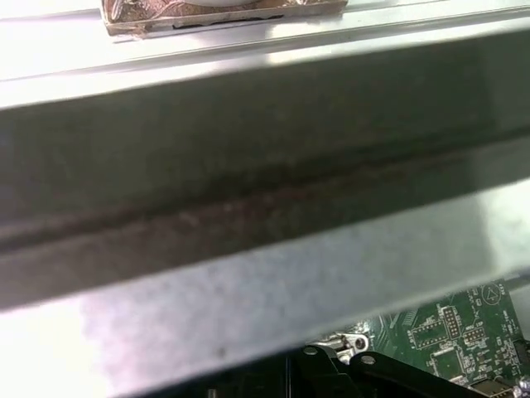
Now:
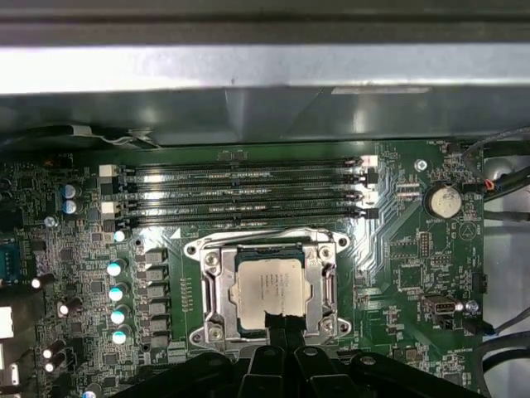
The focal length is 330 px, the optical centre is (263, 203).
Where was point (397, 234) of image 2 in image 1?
[417, 317]
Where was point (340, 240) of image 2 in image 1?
[357, 342]
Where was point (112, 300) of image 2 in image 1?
out of view
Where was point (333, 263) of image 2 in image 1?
hidden
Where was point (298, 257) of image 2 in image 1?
hidden
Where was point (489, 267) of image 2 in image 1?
[524, 327]
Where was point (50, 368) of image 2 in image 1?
out of view
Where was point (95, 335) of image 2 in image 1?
out of view
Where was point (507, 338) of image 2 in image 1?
out of view
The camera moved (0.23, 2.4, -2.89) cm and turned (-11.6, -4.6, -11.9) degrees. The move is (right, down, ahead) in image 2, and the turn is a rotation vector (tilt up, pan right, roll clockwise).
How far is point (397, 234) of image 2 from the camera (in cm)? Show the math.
In image 1: (417, 317)
Lens distortion: small
Without the rotation = (417, 317) rotated by (11.6, 4.6, 11.9) degrees = (420, 280)
Disparity in y = 280 - 234 = 46 px
Pixels from centre = 280 - 203 = 77 px
Depth = (focal length × move down - pixels from centre × move ahead) / disparity = (330 × 2.4 - 77 × (-2.89)) / 46 = (792 - (-222.53)) / 46 = 1014.53 / 46 = 22.1 cm
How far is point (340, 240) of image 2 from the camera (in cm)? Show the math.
In image 1: (357, 342)
Lens distortion: small
Without the rotation = (357, 342) rotated by (11.6, 4.6, 11.9) degrees = (356, 289)
Disparity in y = 289 - 240 = 49 px
Pixels from centre = 289 - 203 = 86 px
Depth = (focal length × move down - pixels from centre × move ahead) / disparity = (330 × 2.4 - 86 × (-2.89)) / 49 = (792 - (-248.54)) / 49 = 1040.54 / 49 = 21.2 cm
